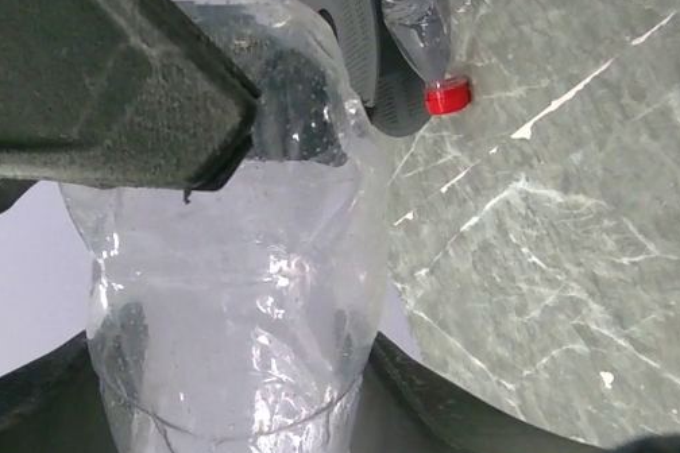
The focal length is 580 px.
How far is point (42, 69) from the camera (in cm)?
7.1
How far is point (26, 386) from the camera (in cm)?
9.3
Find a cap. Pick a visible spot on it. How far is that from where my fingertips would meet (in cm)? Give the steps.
Where the fingertips would meet: pixel (241, 324), depth ≈ 14.9 cm
Cap: pixel (447, 93), depth ≈ 44.6 cm
Forward = object depth - fingertip depth = 44.6 - 14.9 = 29.7 cm
Right of the fingertips ≈ 14.5 cm
Down from the fingertips ≈ -14.2 cm
Straight-line distance = √(forward² + right² + down²) = √(29.7² + 14.5² + (-14.2)²) = 36.0 cm
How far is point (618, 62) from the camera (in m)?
0.323
